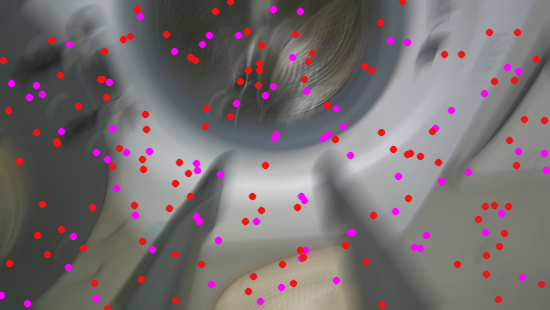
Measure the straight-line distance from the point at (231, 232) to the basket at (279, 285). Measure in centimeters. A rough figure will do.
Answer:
15 cm
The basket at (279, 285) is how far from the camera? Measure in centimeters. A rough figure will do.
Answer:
45 cm
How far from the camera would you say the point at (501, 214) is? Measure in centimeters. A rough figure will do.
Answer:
62 cm
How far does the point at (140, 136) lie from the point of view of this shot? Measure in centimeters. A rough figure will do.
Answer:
35 cm
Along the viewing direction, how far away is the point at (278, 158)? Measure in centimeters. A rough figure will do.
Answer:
39 cm
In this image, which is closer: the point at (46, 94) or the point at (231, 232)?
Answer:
the point at (46, 94)
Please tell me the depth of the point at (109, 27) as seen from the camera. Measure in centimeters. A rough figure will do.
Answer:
25 cm
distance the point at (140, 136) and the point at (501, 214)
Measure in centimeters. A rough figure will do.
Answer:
94 cm
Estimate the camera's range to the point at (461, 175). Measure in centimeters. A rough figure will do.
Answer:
72 cm
